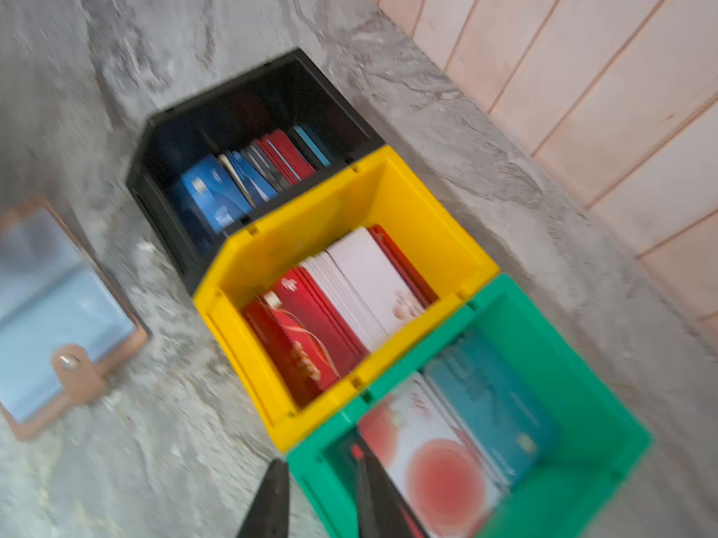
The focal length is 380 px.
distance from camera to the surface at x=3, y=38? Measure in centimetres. about 38.2 cm
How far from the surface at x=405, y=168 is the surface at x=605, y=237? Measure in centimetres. about 22.9 cm
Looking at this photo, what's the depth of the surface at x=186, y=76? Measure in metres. about 0.397 m
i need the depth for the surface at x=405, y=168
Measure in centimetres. about 28.7 cm
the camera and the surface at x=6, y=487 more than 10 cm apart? yes
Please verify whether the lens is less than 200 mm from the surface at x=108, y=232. no
